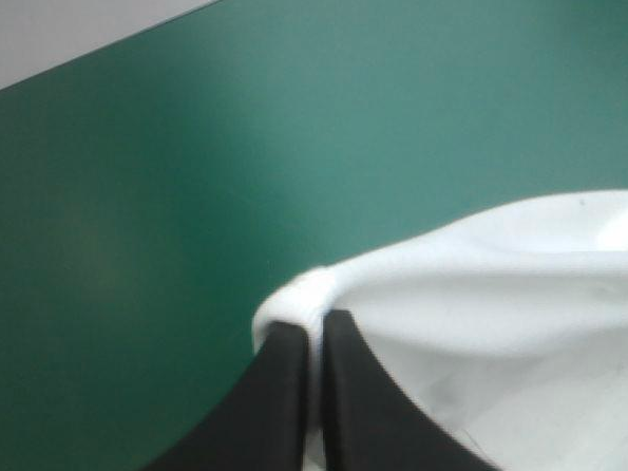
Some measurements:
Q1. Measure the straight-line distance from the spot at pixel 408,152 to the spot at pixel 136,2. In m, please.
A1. 0.329 metres.

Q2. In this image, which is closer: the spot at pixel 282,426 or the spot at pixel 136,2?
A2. The spot at pixel 282,426.

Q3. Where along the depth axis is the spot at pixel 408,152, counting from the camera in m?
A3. 0.460 metres.

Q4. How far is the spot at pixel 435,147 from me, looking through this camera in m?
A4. 0.458 metres.

